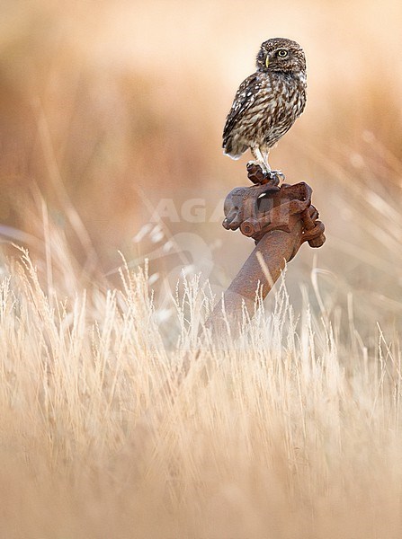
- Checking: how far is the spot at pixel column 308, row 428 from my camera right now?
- Roughly 179cm.
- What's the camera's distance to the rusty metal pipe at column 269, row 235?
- Roughly 193cm.
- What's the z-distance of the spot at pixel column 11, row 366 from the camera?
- Roughly 190cm.
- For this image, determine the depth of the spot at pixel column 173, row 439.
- Roughly 173cm.
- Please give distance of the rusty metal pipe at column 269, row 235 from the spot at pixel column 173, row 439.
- Roughly 39cm.
